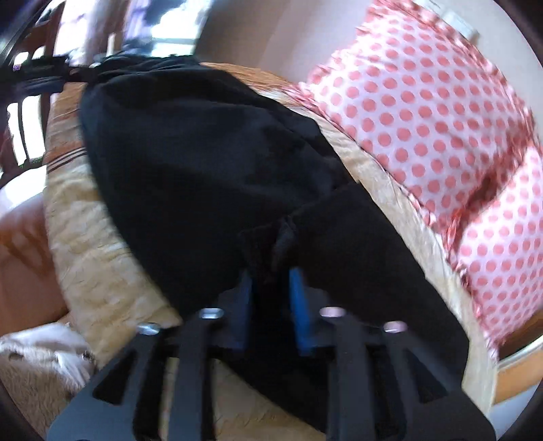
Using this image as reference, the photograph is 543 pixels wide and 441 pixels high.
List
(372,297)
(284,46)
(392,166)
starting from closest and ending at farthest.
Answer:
1. (372,297)
2. (392,166)
3. (284,46)

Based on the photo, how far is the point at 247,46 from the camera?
59.0 cm

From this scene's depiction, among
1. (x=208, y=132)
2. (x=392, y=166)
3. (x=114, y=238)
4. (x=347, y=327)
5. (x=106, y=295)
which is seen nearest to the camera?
(x=347, y=327)

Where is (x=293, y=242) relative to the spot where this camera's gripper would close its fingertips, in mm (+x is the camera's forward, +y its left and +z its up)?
(13, -14, 22)

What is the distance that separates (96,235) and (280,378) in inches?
5.78

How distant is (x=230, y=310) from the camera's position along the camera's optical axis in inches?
3.12

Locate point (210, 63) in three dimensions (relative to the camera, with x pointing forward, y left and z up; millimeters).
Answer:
(390, 149, 385)

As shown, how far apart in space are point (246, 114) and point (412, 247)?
0.941 ft

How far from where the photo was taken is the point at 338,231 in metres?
0.171

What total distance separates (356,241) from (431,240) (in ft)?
0.848

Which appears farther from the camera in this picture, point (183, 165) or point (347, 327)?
point (183, 165)

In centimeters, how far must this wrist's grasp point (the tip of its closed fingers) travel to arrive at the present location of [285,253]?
1.8

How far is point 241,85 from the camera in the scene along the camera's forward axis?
0.261 metres

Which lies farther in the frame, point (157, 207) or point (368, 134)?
point (368, 134)

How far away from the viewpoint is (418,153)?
316 mm

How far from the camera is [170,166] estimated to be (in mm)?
146

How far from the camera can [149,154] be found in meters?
0.144

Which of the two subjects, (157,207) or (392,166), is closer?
(157,207)

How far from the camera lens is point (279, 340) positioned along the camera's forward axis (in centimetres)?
10.8

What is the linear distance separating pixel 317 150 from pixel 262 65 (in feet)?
1.935

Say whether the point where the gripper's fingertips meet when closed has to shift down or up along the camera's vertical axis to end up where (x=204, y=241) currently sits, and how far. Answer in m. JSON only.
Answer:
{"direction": "up", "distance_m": 0.024}

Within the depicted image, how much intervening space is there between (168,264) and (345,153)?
319mm

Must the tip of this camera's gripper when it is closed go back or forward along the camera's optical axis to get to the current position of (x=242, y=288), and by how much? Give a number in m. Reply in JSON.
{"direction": "back", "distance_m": 0.034}

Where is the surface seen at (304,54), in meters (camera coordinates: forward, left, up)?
(0.490, -0.104, 0.516)

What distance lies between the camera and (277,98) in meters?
0.370

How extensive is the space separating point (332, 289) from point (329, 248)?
3.3cm

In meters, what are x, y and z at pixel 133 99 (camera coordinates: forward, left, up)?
(0.164, 0.151, 0.133)
